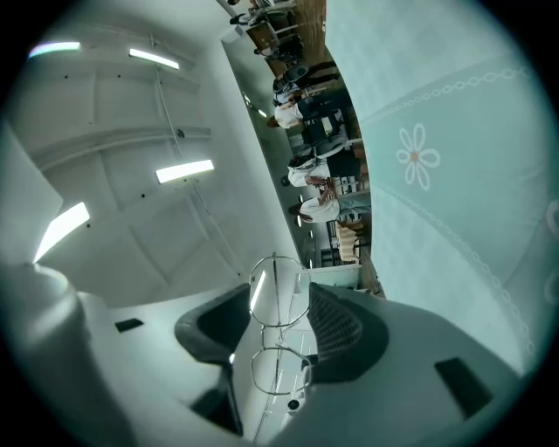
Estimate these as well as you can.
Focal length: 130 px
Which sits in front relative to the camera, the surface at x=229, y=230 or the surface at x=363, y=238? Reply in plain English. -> The nearer one is the surface at x=363, y=238.
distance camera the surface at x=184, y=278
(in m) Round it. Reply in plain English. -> It's about 2.2 m away.
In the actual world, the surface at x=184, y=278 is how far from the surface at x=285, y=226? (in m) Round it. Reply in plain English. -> Close to 2.9 m.
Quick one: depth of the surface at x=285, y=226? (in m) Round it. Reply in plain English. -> Roughly 4.0 m.
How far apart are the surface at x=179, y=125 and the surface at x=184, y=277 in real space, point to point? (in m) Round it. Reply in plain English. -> Looks like 3.3 m.
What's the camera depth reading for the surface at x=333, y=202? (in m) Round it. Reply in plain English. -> Roughly 2.2 m from the viewpoint.
